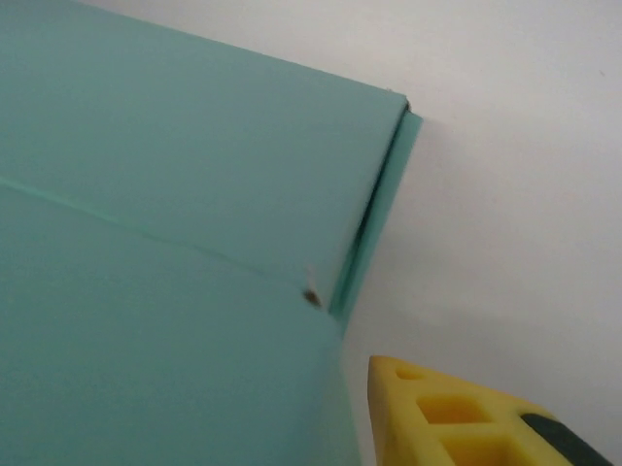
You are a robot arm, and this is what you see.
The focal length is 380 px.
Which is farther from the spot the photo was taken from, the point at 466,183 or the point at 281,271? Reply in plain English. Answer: The point at 466,183, it's more distant.
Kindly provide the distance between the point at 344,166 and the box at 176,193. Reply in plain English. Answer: approx 6.3 cm
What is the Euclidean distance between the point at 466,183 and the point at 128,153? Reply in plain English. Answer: My estimate is 13.3 cm.
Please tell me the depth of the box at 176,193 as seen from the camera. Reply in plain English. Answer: Roughly 13.5 cm from the viewpoint.
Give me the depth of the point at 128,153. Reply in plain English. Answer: Estimated at 14.5 cm.
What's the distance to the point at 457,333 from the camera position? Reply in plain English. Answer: The camera is 13.2 cm from the point at 457,333.
